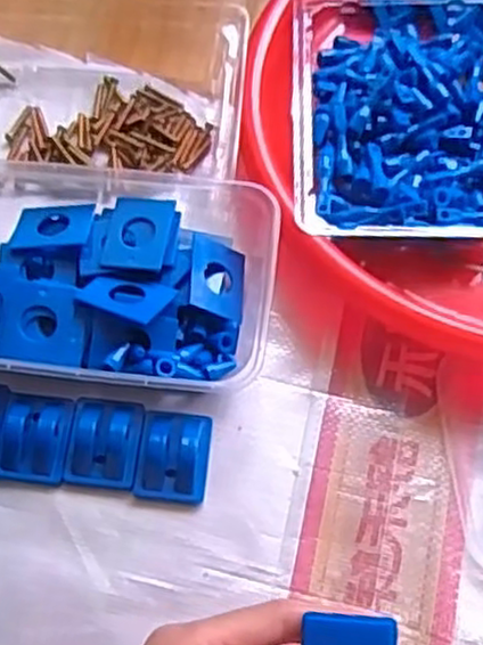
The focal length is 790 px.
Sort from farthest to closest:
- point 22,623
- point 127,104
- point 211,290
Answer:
point 127,104
point 211,290
point 22,623

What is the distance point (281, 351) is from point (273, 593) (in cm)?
12.3

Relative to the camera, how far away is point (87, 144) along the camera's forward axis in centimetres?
46.8

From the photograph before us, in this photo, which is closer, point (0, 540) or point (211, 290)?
point (0, 540)

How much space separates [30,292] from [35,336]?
0.023 m

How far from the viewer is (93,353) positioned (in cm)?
38.1

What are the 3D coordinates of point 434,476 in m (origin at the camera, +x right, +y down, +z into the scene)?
(0.091, 0.074, 0.378)

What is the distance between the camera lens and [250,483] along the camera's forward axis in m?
0.375

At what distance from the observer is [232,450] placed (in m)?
0.383

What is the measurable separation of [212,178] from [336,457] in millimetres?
178

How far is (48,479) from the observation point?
14.44 inches

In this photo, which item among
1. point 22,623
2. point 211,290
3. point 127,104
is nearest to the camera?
point 22,623

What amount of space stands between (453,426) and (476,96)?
0.186 metres

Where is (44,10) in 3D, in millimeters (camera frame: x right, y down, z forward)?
(-124, -189, 523)

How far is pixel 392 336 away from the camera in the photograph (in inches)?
16.28

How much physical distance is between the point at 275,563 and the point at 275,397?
8.4 centimetres

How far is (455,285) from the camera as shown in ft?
1.444

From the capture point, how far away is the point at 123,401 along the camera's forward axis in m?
0.390

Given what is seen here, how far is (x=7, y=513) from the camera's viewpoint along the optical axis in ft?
1.200

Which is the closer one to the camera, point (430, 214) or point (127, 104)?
point (430, 214)

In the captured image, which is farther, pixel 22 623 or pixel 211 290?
pixel 211 290

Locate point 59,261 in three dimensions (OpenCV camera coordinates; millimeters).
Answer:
(-94, -30, 411)

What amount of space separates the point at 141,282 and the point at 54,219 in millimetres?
62
